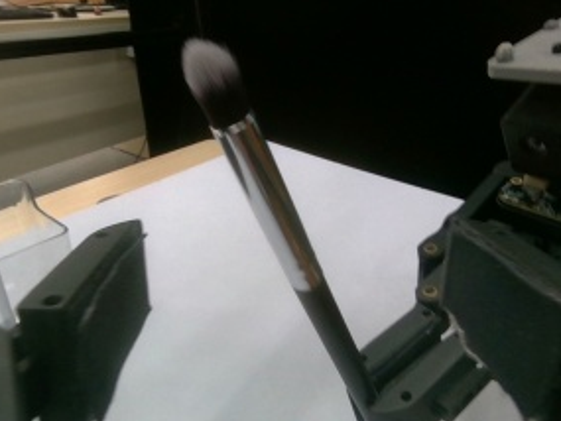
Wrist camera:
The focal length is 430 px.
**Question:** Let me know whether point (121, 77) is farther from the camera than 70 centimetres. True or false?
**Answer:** True.

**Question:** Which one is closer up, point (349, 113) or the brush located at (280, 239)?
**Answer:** brush located at (280, 239)

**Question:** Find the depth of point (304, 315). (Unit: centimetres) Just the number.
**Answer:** 31.9

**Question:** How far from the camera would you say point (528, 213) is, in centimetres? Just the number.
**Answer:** 16.1

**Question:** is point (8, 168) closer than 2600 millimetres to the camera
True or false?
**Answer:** True.

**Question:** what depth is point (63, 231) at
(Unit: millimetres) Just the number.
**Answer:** 244

